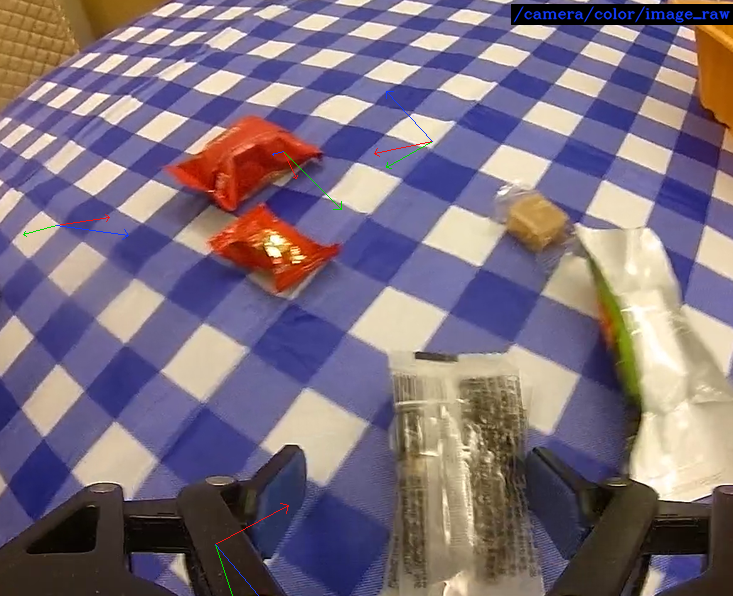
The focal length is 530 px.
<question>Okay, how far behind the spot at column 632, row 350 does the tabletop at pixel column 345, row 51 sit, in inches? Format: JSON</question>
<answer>{"estimate_in": 7.7}</answer>
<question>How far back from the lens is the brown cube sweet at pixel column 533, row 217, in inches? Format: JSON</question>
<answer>{"estimate_in": 8.6}</answer>
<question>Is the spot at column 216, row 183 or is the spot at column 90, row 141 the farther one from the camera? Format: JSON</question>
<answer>{"estimate": "spot at column 90, row 141"}</answer>
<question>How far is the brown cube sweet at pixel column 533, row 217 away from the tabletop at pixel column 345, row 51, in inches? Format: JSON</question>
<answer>{"estimate_in": 8.6}</answer>
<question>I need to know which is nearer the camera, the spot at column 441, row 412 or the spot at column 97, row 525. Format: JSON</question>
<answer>{"estimate": "spot at column 97, row 525"}</answer>
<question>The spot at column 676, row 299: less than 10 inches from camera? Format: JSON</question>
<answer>{"estimate": true}</answer>
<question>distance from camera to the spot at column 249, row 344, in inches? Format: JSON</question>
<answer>{"estimate_in": 8.2}</answer>
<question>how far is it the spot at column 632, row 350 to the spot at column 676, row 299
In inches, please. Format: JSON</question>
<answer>{"estimate_in": 1.3}</answer>
